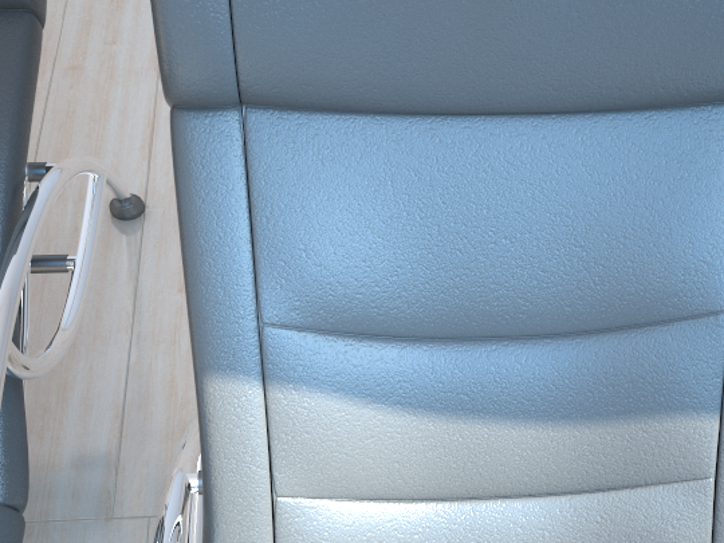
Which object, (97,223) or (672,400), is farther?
(97,223)

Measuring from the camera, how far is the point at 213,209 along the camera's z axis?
4.27 ft

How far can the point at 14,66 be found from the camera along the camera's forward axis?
1.81 metres

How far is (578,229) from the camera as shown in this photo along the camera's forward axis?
1.35m

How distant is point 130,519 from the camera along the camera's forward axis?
2075 mm

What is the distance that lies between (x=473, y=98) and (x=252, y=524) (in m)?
0.54

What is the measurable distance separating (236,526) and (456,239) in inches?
16.0

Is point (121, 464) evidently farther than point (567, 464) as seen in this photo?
Yes

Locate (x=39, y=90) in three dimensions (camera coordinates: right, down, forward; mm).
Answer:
(-757, -426, 2871)

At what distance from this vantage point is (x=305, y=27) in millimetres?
1229

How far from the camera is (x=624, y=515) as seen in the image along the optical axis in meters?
1.40

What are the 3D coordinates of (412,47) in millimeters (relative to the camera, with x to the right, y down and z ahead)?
(54, -236, 1260)

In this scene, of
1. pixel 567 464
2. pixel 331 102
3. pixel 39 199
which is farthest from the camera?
pixel 39 199

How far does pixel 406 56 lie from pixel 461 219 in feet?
0.65

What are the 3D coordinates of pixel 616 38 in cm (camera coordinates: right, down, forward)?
(27, -25, 126)

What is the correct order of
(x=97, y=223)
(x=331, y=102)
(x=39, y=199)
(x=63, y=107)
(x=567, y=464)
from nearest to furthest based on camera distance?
1. (x=331, y=102)
2. (x=567, y=464)
3. (x=39, y=199)
4. (x=97, y=223)
5. (x=63, y=107)

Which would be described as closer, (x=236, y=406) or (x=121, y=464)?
(x=236, y=406)

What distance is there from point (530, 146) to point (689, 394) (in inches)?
13.4

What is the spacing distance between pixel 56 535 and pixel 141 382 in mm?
345

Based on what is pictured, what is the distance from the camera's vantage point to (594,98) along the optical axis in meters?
1.32

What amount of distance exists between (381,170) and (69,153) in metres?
1.55

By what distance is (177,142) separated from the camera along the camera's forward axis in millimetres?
1308

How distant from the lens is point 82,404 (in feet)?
7.36
